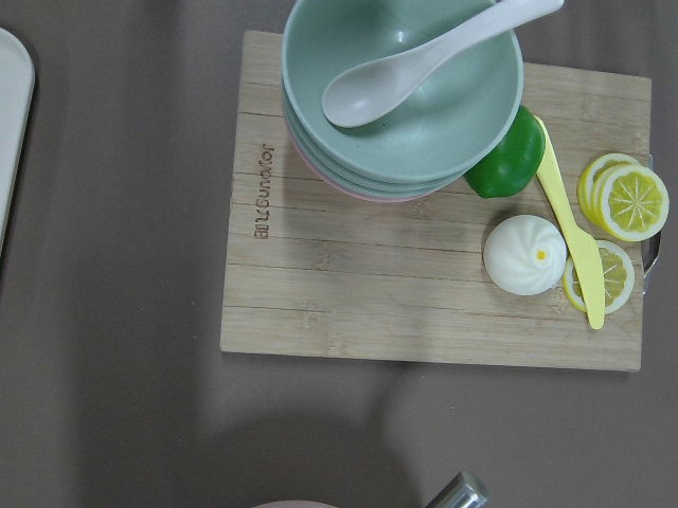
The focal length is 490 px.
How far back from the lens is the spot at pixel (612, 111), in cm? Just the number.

39.4

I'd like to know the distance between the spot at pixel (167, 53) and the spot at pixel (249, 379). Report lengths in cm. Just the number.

25.2

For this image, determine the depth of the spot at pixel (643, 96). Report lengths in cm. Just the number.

39.7

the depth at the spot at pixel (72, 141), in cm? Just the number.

35.8

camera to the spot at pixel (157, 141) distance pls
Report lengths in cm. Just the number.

36.4

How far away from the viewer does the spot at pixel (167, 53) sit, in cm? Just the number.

36.7

